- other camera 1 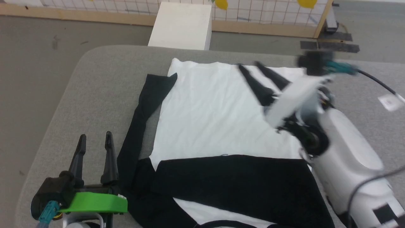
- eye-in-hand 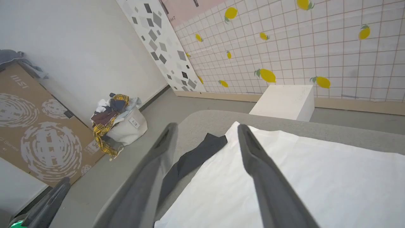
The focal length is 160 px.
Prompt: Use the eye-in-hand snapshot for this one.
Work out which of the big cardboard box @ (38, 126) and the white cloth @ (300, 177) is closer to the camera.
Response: Looking at the big cardboard box @ (38, 126) and the white cloth @ (300, 177), the camera sits closer to the white cloth.

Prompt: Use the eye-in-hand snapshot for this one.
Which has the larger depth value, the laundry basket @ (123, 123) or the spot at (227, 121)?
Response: Of the laundry basket @ (123, 123) and the spot at (227, 121), the one sitting further away is the laundry basket @ (123, 123).

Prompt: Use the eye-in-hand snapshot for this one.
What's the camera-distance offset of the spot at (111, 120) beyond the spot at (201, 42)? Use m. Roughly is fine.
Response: The camera's distance to the spot at (111, 120) is greater than its distance to the spot at (201, 42) by 0.3 metres.

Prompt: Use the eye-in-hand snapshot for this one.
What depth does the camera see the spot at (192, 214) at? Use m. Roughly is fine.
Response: From the look of it, the spot at (192, 214) is 0.3 metres from the camera.

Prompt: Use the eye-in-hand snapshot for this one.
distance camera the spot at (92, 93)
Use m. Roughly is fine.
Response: The estimated depth of the spot at (92, 93) from the camera is 1.5 metres.

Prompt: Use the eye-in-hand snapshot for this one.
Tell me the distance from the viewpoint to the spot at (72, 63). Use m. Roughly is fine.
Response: Measured from the camera, the spot at (72, 63) is 1.4 metres away.

